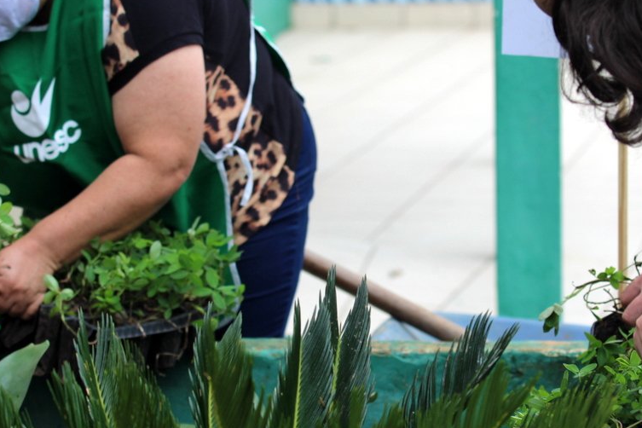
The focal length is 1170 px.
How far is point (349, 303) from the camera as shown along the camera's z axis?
5.00 m

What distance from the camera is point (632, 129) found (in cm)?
143

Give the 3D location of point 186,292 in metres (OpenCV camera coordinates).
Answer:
(-0.27, 0.16, 2.33)

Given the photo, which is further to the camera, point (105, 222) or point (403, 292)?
point (403, 292)

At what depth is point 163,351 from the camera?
7.80ft

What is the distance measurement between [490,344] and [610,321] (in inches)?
10.5

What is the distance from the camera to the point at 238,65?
8.13 feet

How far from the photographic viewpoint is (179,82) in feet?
7.42

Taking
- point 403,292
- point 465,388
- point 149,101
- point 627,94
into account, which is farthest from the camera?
point 403,292

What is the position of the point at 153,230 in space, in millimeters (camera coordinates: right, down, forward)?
(-356, 35, 2513)

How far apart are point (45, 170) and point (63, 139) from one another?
4.5 inches

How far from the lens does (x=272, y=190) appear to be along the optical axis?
260 cm

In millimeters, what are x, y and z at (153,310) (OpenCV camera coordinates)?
(-333, 194, 2363)

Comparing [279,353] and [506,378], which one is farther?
[279,353]

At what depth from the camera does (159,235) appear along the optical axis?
8.21 ft

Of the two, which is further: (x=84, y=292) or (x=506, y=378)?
(x=84, y=292)

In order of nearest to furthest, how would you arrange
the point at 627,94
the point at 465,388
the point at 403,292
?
1. the point at 627,94
2. the point at 465,388
3. the point at 403,292

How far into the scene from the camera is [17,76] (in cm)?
239

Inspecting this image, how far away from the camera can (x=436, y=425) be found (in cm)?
145

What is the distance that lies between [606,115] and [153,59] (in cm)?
106

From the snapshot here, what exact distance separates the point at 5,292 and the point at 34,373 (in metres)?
0.18

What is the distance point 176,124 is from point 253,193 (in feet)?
1.13

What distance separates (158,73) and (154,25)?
9 centimetres
